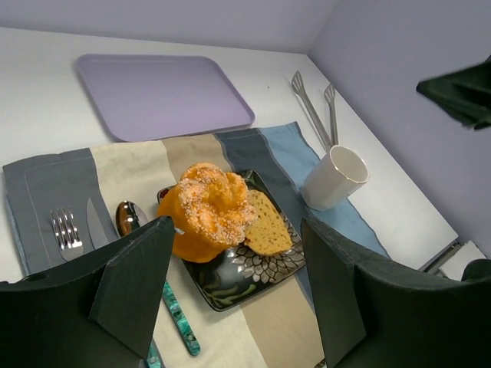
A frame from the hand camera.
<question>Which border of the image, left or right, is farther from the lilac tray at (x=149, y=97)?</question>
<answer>Right</answer>
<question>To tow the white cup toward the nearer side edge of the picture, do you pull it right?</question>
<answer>Yes</answer>
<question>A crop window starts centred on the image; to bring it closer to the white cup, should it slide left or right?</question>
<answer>Right</answer>
